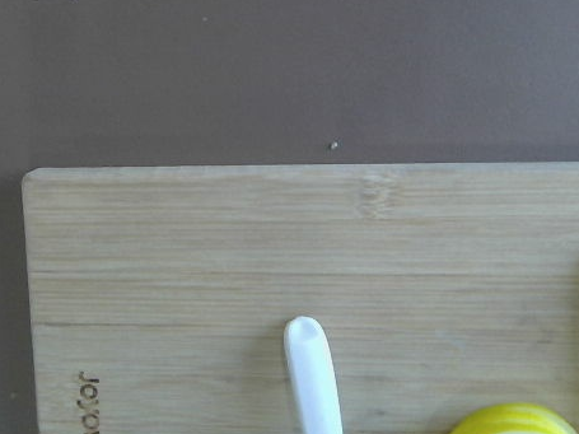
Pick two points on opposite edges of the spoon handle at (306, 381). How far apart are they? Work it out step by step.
Actual size ≈ 1.8 cm
Endpoints: (290, 384), (334, 376)
Size in the image = √((334 - 290)² + (384 - 376)²) = 45 px
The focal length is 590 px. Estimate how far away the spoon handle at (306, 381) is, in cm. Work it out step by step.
Depth = focal length × actual size / size in the image = 590 × 1.8 / 45 = 23.6 cm
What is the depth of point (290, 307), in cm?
23.7
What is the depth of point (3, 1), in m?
0.25
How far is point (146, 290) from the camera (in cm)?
24.1
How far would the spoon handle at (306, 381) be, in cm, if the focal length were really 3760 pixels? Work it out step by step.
Depth = focal length × actual size / size in the image = 3760 × 1.8 / 45 = 150.4 cm
